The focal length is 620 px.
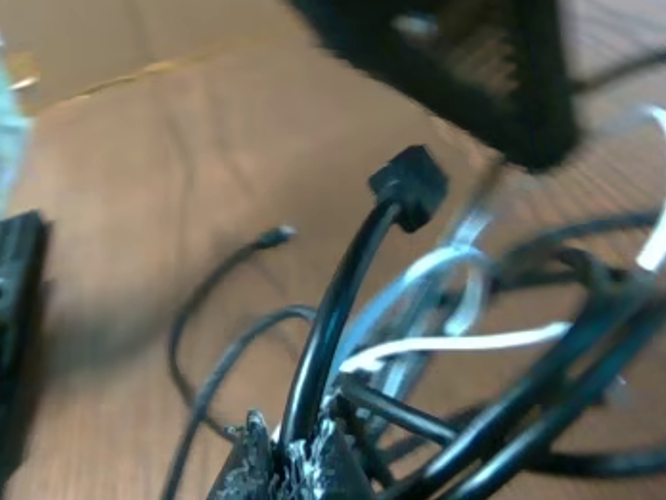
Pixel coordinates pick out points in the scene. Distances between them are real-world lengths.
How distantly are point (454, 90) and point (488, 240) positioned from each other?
291 millimetres

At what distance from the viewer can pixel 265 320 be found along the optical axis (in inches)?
16.89

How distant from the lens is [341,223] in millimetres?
503

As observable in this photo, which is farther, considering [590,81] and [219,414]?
[590,81]

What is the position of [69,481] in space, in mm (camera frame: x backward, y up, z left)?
(-351, -136, 155)

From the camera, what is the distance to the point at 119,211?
592mm

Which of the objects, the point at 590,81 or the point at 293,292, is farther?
the point at 590,81

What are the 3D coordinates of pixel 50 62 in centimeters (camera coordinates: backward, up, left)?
(-85.6, 26.9, 40.4)

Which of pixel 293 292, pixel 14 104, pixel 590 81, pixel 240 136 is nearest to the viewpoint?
pixel 293 292

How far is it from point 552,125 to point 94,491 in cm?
30.8

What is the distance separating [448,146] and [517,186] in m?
0.089

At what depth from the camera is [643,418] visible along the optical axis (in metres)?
0.320

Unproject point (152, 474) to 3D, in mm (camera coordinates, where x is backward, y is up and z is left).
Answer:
(-345, -128, 104)

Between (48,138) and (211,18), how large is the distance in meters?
0.289

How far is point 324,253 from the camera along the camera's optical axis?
1.559 ft

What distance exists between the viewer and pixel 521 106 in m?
0.179

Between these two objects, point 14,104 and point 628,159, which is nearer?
point 628,159

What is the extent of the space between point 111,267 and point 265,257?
0.140 meters

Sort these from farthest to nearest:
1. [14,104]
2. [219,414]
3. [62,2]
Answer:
[14,104]
[62,2]
[219,414]

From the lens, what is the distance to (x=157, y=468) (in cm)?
34.7

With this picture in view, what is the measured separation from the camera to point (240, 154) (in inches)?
24.99

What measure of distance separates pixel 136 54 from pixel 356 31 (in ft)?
2.658

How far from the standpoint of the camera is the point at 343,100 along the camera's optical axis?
2.245ft
